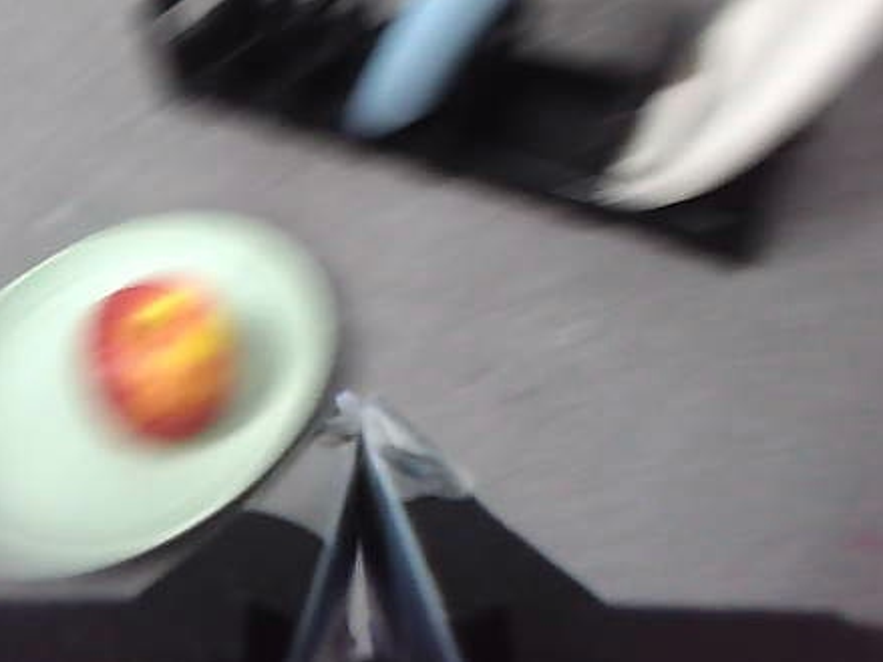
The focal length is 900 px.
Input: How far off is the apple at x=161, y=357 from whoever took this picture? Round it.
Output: 40 cm
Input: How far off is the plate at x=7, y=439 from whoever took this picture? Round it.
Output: 46 cm
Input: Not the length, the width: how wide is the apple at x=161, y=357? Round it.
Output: 7 cm
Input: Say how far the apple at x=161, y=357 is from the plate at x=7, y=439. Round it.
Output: 12 cm
